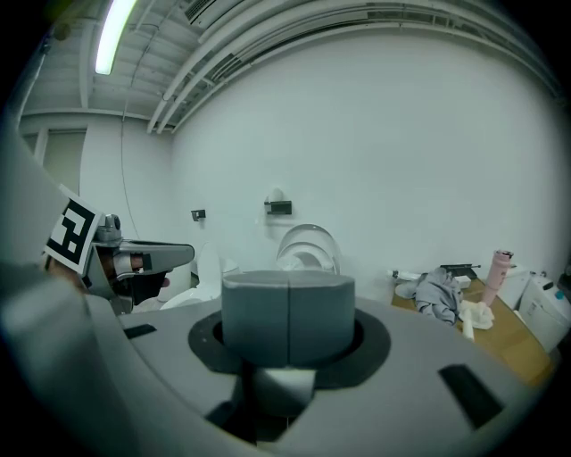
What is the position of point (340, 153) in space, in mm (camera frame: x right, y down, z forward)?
(325, -443, 749)

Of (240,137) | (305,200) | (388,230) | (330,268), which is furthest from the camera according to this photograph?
(240,137)

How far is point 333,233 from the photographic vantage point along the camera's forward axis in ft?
2.776

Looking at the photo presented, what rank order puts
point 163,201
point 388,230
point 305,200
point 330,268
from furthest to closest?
1. point 163,201
2. point 305,200
3. point 388,230
4. point 330,268

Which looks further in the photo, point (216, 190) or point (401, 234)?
point (216, 190)

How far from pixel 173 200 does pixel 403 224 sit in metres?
3.057

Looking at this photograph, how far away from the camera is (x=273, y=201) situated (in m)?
0.921

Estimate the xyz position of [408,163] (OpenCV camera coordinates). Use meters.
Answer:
(0.685, -0.345, 0.576)

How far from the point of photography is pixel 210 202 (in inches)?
55.56

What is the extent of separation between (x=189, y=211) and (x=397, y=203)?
7.552 ft

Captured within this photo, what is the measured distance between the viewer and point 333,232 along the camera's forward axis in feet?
2.774

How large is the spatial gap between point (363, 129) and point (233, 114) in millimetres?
1237

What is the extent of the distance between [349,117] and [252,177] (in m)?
0.850

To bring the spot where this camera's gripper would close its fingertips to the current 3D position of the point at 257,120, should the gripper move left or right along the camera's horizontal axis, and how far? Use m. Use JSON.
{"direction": "left", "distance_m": 0.258}

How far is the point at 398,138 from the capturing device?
0.574 m

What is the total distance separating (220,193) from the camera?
1.302m

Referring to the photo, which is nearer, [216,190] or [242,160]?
[242,160]

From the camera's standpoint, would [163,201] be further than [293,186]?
Yes

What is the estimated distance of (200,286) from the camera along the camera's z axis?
3.392 ft

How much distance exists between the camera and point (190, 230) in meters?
1.740

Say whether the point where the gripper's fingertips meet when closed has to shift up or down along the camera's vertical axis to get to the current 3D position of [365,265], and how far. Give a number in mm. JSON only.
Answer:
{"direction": "down", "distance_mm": 211}

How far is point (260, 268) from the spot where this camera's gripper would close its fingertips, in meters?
1.160

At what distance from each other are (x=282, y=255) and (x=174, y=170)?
2558 millimetres

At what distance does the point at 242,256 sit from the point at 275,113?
1312 millimetres

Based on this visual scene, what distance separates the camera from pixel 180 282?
4.647ft

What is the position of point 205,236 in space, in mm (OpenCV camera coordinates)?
(-1047, 162, 1554)

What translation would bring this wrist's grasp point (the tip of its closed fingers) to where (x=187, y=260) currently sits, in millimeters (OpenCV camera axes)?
(-138, -1, 59)
